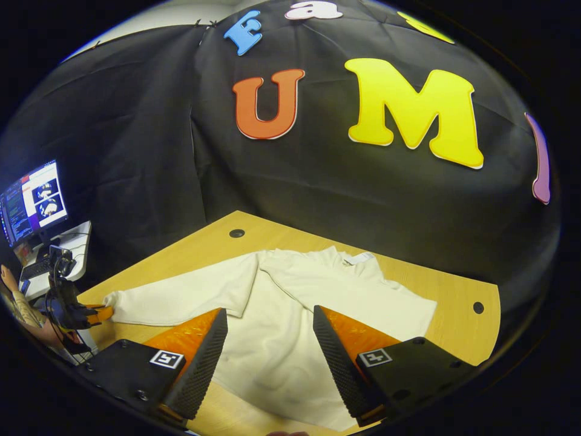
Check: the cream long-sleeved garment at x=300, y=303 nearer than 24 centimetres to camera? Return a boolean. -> False
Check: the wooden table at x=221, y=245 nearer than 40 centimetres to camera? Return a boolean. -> False
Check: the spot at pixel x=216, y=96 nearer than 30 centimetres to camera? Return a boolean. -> False
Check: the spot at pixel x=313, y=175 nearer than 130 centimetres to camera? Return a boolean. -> True
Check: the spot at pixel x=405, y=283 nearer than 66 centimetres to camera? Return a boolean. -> True
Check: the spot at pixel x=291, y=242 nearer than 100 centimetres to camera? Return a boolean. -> True
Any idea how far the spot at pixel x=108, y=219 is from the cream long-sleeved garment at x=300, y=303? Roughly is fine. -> approx 106 centimetres
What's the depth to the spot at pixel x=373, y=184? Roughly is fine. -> Somewhere near 50 centimetres.
